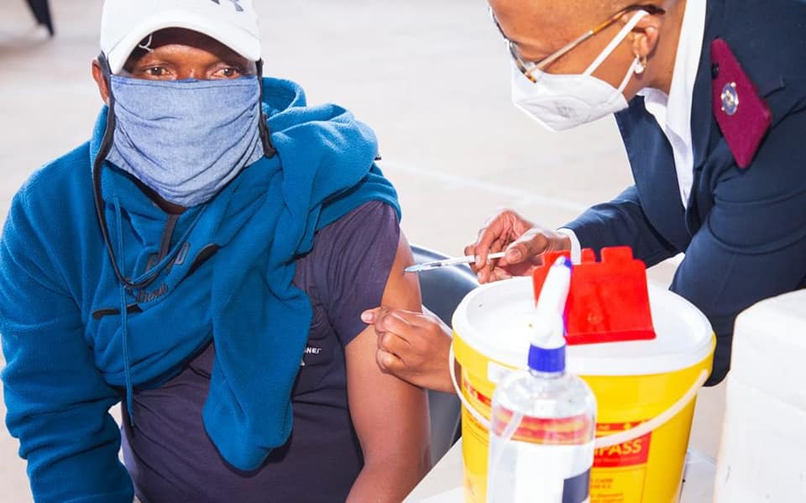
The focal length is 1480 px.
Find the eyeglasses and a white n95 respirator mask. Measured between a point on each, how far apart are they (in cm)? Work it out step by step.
Eyeglasses: at (562, 52), depth ≈ 137.4 cm
White n95 respirator mask: at (573, 90), depth ≈ 141.4 cm
Difference across the image ≈ 3.4 cm
Depth difference = 141.4 - 137.4 = 4.0 cm
Total distance = √(difference across the image² + depth difference²) = √(3.4² + 4.0²) = 5.2 cm
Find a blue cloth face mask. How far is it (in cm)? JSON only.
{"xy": [185, 134], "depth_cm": 140.4}
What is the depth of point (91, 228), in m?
1.470
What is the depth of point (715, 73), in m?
1.341
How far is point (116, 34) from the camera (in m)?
1.404
